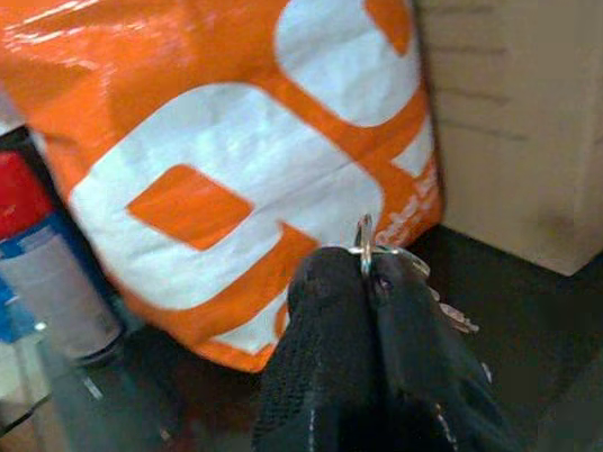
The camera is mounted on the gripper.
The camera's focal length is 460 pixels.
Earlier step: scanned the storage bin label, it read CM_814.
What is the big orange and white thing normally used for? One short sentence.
It's used for carrying shopping or other goods.
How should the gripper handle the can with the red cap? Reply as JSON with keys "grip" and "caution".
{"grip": "around the body, below the cap", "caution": "use light force and don't puncture or crush it"}
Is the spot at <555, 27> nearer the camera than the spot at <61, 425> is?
yes
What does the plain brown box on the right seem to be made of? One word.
Cardboard
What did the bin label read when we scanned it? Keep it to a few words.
It read CM_814
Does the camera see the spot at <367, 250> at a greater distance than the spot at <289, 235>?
no
